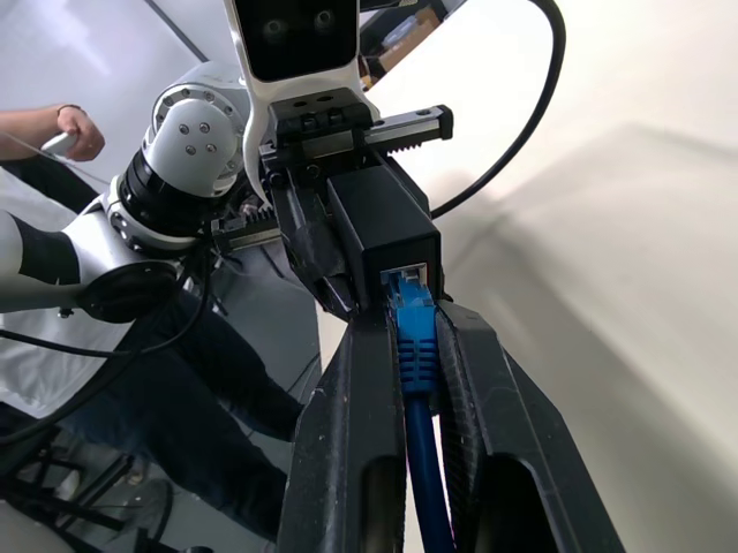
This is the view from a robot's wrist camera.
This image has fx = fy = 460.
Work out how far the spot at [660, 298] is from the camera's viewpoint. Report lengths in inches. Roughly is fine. 7 inches.
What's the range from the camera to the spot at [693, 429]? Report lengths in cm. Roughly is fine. The camera is 15 centimeters from the spot at [693, 429].
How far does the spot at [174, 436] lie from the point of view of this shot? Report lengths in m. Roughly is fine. Around 0.76 meters.
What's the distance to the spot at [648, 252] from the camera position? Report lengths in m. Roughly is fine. 0.20 meters, roughly.
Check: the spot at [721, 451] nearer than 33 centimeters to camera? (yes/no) yes
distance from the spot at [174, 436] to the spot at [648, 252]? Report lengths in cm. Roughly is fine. About 76 centimeters.
